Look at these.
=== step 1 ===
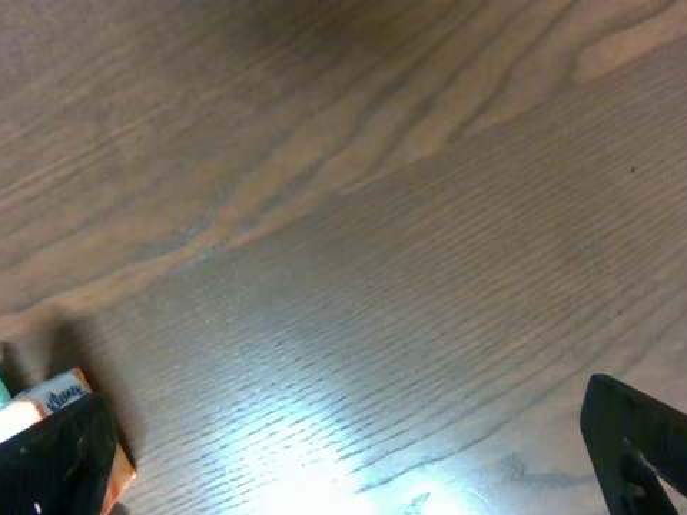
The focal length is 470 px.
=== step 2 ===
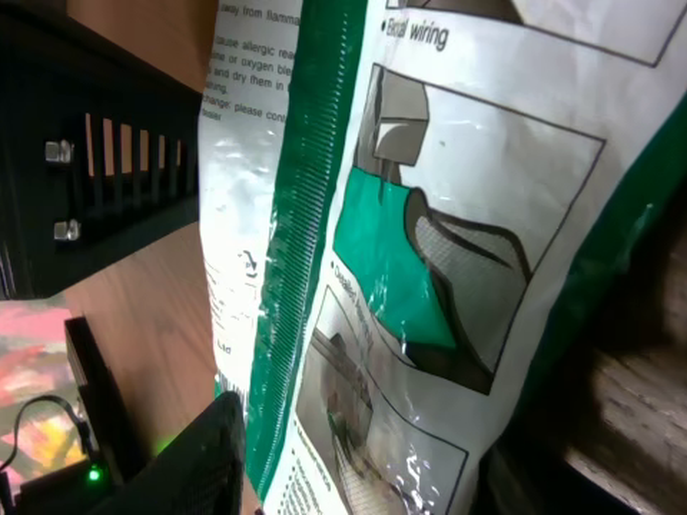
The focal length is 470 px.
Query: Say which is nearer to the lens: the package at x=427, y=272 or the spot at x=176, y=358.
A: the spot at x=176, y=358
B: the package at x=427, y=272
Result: B: the package at x=427, y=272
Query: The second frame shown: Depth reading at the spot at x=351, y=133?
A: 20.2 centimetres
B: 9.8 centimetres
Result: B: 9.8 centimetres
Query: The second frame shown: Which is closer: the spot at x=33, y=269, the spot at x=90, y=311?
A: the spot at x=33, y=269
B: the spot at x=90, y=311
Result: A: the spot at x=33, y=269
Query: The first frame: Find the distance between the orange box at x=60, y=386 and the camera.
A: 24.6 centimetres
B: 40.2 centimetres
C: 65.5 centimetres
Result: A: 24.6 centimetres
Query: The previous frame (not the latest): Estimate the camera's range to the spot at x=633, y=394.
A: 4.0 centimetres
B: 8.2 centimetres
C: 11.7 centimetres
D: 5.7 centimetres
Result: B: 8.2 centimetres
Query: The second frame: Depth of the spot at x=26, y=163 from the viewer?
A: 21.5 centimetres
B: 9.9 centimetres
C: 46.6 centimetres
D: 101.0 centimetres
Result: B: 9.9 centimetres
